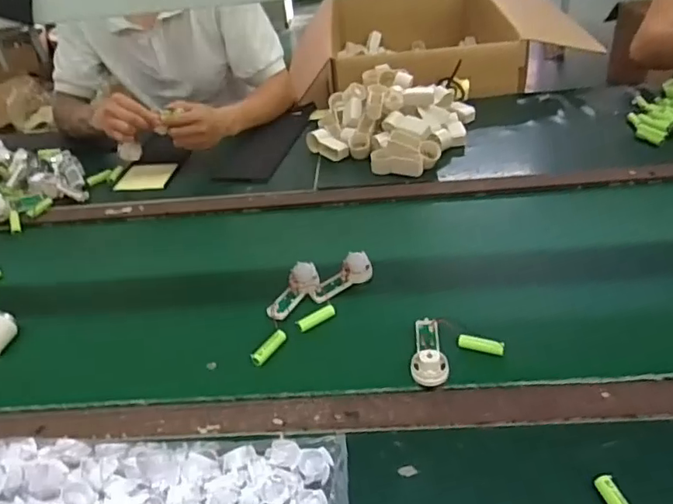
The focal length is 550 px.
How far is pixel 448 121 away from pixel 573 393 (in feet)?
2.063

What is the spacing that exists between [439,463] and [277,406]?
179mm

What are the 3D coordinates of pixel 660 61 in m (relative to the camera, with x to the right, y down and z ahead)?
(0.709, -0.417, 1.183)

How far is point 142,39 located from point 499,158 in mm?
813

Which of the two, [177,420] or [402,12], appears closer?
[177,420]

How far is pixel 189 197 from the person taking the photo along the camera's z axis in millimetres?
993

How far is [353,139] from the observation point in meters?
1.010

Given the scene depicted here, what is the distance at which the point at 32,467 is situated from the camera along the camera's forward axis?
0.488 m

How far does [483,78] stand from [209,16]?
0.624 m

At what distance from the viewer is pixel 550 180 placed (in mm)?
928

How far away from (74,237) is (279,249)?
345 mm

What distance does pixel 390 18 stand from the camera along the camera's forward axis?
1729 mm

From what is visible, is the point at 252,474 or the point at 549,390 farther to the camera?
the point at 549,390

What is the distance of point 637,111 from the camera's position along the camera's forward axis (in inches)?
42.02

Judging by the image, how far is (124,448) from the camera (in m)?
0.516

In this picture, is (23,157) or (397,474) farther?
(23,157)

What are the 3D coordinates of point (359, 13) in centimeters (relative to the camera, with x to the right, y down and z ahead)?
(7.5, -76.1, 174.2)

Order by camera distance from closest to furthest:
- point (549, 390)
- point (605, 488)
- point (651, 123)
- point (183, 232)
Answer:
point (605, 488) < point (549, 390) < point (183, 232) < point (651, 123)

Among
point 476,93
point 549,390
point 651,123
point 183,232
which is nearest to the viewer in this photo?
point 549,390

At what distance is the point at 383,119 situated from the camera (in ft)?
3.320

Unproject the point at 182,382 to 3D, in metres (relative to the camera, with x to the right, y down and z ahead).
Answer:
(-0.217, 0.185, 0.778)

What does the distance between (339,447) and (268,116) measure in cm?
84.8

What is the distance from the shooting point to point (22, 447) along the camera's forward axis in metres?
0.517
